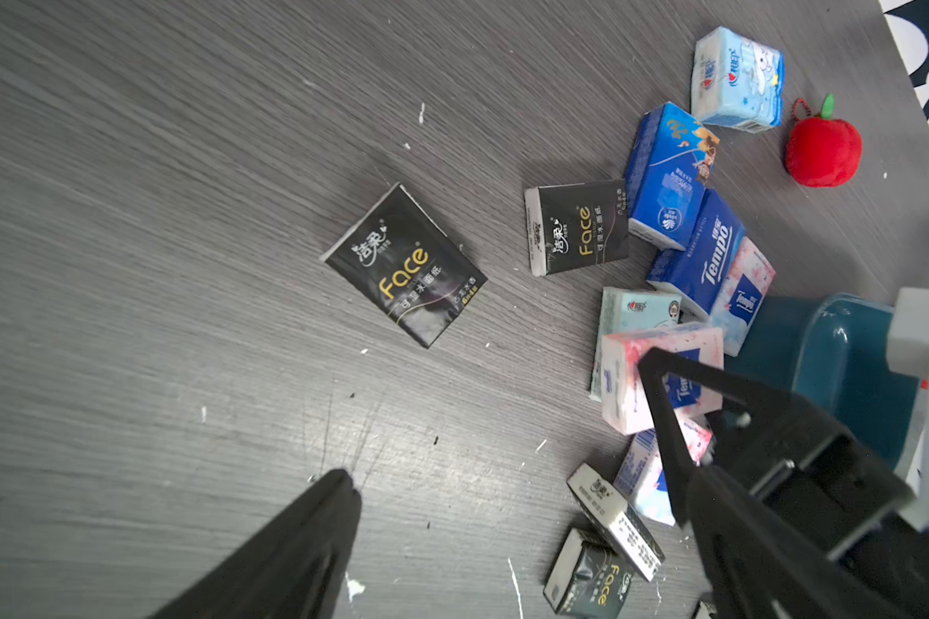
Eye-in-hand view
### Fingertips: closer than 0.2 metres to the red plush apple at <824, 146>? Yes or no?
No

